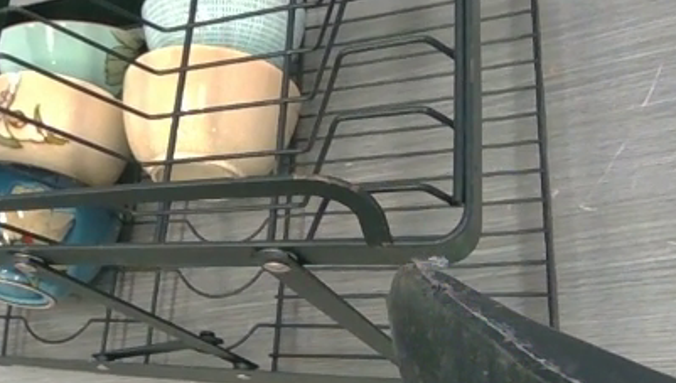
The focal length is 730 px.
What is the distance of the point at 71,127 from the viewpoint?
1.477 feet

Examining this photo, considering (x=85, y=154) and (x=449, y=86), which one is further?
(x=449, y=86)

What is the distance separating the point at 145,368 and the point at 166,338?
24mm

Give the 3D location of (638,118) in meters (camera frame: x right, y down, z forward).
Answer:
(0.163, -0.041, 0.448)

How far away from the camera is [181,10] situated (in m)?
0.441

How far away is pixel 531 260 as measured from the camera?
43.4 centimetres

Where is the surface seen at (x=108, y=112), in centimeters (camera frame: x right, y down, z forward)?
(-15.3, -5.3, 47.0)

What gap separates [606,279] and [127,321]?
29.5cm

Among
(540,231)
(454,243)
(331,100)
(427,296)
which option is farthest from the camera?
(331,100)

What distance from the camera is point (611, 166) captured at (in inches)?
17.39

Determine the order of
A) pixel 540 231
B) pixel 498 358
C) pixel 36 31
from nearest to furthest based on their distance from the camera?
pixel 498 358 → pixel 540 231 → pixel 36 31

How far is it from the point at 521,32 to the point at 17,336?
41.2cm

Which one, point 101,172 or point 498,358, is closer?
point 498,358

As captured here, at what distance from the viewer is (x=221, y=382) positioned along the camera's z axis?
0.459 meters

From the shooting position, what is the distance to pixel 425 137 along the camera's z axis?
48.2 centimetres

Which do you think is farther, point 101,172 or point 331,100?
point 331,100

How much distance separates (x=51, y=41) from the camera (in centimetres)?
46.3

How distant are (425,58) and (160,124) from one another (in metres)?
0.186

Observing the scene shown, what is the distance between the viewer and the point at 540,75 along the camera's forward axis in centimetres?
45.8

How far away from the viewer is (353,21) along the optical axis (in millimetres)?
529

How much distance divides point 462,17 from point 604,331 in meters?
0.247

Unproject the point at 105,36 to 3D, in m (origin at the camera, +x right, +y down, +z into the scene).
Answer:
(-0.160, -0.107, 0.482)

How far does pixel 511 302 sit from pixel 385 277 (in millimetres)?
72
